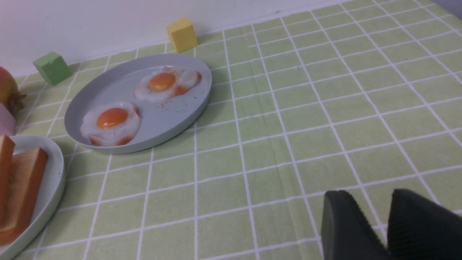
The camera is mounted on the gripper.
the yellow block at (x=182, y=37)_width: 3.9 centimetres
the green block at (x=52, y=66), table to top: 3.3 centimetres
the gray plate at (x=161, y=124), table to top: 2.0 centimetres
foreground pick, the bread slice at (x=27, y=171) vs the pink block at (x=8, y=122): the bread slice
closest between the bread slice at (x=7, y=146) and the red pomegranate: the bread slice
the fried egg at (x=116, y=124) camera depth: 39.1 centimetres
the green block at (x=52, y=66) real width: 4.0 centimetres
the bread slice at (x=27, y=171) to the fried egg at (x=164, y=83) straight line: 18.5 centimetres
